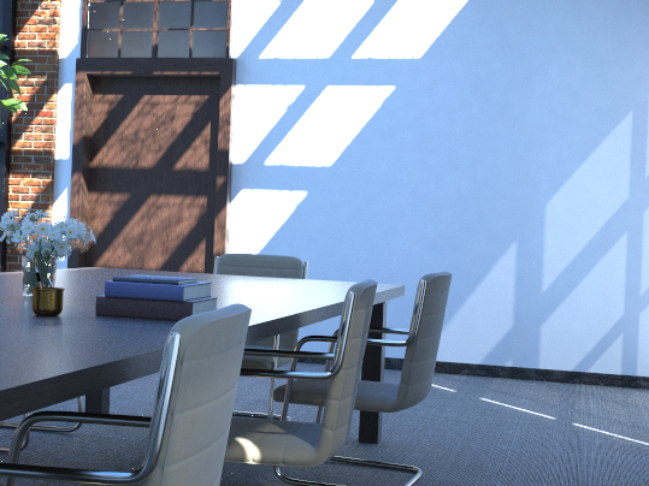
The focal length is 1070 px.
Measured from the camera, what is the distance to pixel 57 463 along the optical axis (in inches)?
185

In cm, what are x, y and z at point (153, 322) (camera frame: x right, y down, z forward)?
(-47, 22, 293)

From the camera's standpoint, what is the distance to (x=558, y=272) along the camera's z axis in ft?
26.6

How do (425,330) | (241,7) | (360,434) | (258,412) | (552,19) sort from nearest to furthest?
(425,330) < (360,434) < (258,412) < (552,19) < (241,7)

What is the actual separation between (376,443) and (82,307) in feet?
8.20

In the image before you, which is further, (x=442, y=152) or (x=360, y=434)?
(x=442, y=152)

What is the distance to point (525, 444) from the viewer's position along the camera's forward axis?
5.64 m

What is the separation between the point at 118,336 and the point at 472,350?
234 inches

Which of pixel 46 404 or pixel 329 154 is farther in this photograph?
pixel 329 154

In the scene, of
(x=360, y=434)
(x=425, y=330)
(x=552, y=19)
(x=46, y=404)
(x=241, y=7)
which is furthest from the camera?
(x=241, y=7)

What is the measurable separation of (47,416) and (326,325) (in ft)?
20.0

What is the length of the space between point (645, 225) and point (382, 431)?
3.18 meters

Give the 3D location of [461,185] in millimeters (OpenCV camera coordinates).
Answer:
(1058, -443, 8265)

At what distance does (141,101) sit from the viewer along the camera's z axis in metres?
8.95

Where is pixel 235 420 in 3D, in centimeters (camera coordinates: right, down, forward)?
(-31, 62, 374)

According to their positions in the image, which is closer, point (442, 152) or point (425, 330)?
point (425, 330)

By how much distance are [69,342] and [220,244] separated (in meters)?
6.25

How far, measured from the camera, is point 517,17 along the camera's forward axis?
26.8ft

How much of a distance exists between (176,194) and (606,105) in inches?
138

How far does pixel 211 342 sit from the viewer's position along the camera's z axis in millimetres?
1986

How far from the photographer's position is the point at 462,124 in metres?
8.26

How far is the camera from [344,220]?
27.8 feet

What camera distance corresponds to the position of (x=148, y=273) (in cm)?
560
